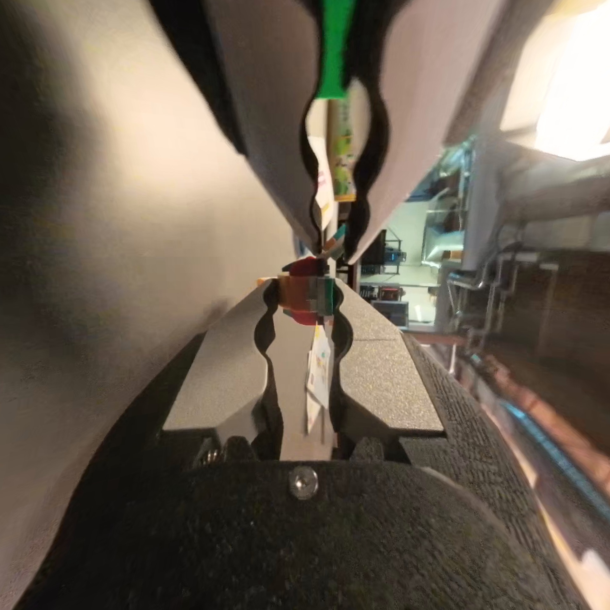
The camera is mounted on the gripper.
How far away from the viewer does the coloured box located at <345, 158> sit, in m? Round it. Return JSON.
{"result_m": 0.46}
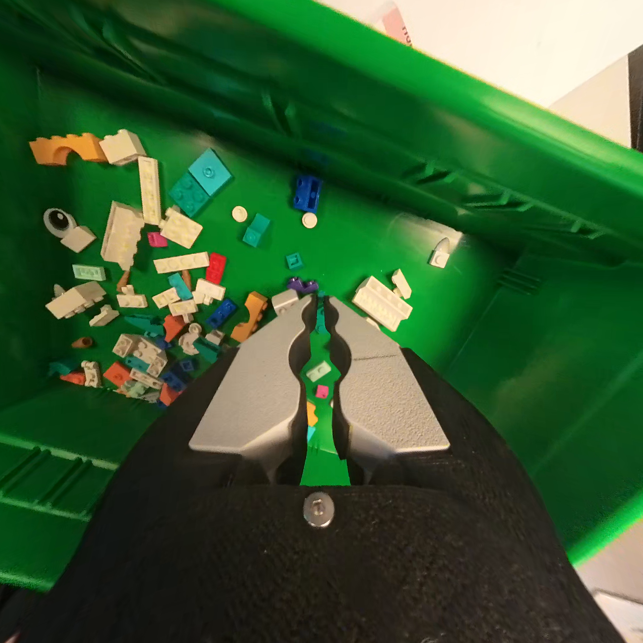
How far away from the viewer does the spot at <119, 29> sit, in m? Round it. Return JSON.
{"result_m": 0.06}
